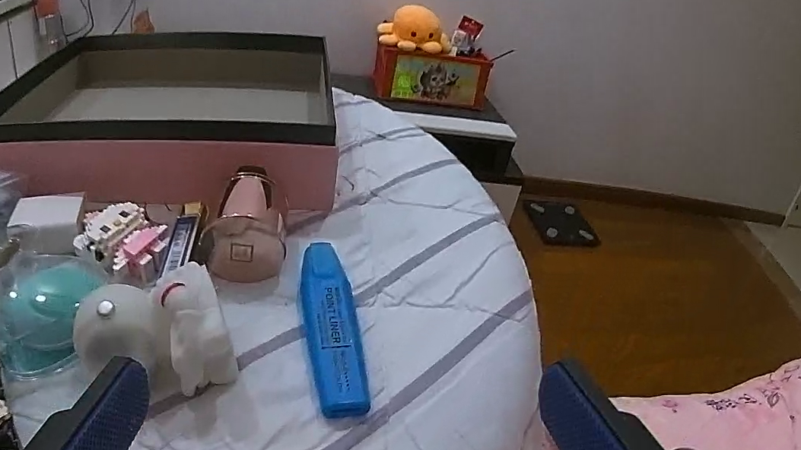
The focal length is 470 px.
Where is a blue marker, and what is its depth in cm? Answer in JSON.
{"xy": [326, 301], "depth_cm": 22.3}
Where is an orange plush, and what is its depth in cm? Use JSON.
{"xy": [415, 26], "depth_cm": 119.9}
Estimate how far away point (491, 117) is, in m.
1.312
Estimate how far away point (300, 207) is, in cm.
30.3
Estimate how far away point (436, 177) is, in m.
0.351
